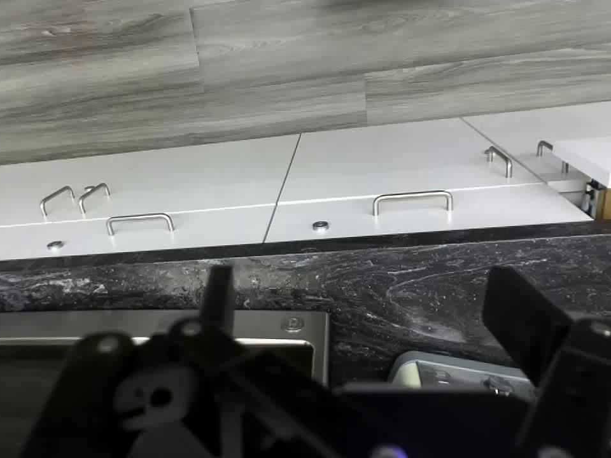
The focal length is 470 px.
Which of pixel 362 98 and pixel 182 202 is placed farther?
pixel 362 98

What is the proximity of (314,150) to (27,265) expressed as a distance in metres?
0.681

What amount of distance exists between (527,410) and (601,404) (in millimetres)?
14

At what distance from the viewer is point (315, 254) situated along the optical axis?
1.927 feet

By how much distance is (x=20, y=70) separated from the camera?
4.711 ft

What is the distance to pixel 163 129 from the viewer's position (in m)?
1.477

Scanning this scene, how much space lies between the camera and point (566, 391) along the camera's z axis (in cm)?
9.1

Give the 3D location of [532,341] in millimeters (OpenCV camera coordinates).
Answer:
(63, 31, 136)

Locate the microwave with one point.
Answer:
(112,324)

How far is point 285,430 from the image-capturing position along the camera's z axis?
0.261 feet

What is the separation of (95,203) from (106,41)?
71.4 cm

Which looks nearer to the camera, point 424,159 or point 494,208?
point 494,208

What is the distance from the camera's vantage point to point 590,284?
589 millimetres

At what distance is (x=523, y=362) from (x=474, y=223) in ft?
1.706

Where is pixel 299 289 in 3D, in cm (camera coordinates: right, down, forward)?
(-0.9, 7.9, 60.7)

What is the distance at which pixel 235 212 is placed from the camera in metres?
0.779

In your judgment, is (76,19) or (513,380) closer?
(513,380)

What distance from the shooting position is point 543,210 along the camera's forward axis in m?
0.649
